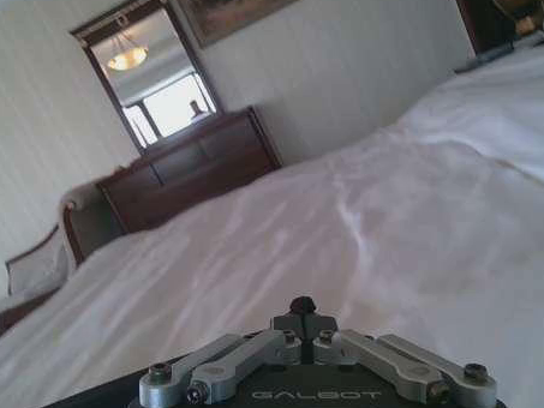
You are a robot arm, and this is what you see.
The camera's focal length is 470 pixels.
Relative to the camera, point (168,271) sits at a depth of 93 cm.
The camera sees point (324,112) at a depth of 343 cm.
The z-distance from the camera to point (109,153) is 353 cm.
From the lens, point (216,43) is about 334 cm away.
